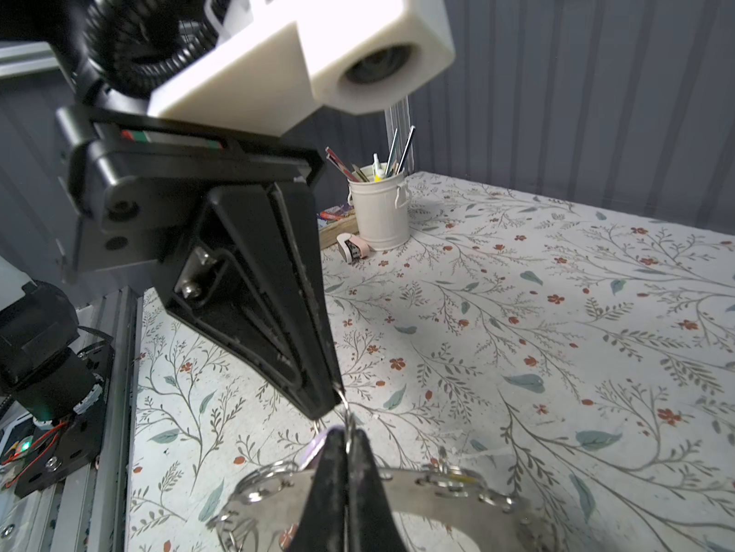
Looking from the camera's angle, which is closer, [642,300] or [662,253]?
[642,300]

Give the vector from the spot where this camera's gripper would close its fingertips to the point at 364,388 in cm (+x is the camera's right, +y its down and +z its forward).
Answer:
(0.3, 5.9, 22.5)

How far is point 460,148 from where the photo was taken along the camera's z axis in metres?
0.729

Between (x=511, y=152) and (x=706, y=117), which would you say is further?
(x=511, y=152)

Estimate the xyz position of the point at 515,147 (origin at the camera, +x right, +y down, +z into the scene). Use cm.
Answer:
(28.8, -23.8, 62.5)

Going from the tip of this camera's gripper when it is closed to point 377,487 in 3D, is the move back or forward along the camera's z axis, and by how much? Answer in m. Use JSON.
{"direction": "back", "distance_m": 0.024}

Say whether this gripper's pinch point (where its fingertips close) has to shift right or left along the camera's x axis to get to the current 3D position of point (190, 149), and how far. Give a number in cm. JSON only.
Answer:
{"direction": "left", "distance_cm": 4.9}

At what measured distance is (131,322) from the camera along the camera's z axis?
502mm

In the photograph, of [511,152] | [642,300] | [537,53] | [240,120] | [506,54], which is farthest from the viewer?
[511,152]

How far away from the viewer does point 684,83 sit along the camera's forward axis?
1.354ft

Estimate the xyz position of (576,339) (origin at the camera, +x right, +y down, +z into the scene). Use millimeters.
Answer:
(209, 59, 327)

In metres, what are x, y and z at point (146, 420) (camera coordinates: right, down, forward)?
(-0.246, 0.150, 0.330)

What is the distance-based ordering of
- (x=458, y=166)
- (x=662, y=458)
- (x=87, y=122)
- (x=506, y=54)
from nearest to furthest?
(x=87, y=122) < (x=662, y=458) < (x=506, y=54) < (x=458, y=166)

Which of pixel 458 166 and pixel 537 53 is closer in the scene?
pixel 537 53

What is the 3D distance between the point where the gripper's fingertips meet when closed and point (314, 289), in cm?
5.0

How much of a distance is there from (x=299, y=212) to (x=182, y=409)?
328mm

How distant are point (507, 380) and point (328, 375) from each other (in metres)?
0.247

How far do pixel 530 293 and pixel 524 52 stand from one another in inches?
16.21

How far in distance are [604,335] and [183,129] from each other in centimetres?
38.8

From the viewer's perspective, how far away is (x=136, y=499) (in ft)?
0.869

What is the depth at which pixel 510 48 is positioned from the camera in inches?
21.90

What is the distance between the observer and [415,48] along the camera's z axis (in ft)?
0.259

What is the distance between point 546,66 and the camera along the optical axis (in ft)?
1.720

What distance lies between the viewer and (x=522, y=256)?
1.491 ft

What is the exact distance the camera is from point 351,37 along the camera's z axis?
6.8 centimetres

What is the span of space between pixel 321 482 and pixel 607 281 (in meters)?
0.431

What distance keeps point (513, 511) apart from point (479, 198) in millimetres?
595
